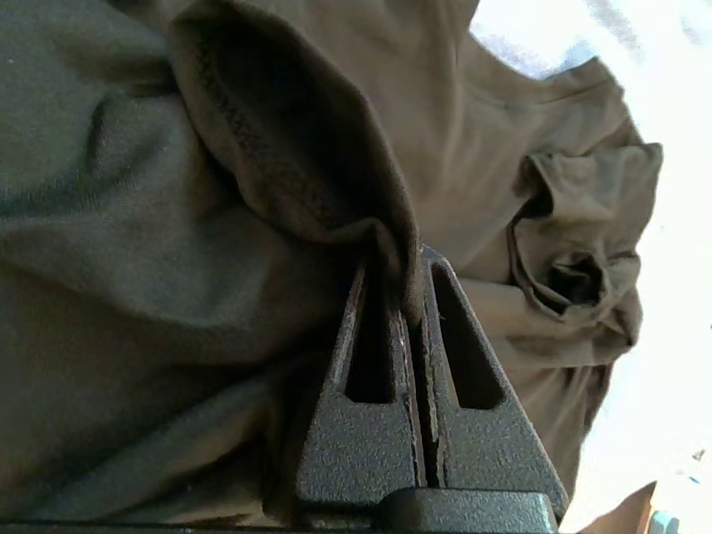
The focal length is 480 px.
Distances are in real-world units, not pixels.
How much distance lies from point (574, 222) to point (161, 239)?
0.24 m

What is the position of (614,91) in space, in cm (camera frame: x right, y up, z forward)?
(16.8, 11.4, 31.4)

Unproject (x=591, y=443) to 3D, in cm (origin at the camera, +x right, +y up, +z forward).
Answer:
(22.8, -17.1, 46.4)

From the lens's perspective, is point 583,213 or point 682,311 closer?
point 583,213

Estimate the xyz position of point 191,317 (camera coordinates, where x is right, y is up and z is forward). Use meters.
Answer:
(-0.050, -0.015, 0.146)

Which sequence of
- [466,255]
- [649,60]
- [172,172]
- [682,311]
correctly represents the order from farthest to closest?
[682,311] → [649,60] → [466,255] → [172,172]

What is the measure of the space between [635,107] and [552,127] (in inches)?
5.08

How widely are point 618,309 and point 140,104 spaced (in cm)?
34.4

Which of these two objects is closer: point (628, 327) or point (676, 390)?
point (628, 327)

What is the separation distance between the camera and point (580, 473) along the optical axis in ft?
1.54

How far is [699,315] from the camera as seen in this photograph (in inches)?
25.94

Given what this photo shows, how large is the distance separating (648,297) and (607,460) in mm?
183

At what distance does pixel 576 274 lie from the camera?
30.3cm

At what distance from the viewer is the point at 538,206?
281 millimetres

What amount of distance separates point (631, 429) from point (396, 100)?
0.54 m

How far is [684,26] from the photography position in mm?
392

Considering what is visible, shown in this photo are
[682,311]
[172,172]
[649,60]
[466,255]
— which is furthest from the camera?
[682,311]

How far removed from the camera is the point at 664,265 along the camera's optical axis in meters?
0.50

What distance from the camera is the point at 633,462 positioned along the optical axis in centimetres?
59.4

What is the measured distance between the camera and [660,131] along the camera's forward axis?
1.349ft

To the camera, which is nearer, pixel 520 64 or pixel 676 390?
pixel 520 64

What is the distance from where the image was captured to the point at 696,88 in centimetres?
45.2

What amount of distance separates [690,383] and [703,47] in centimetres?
49.3
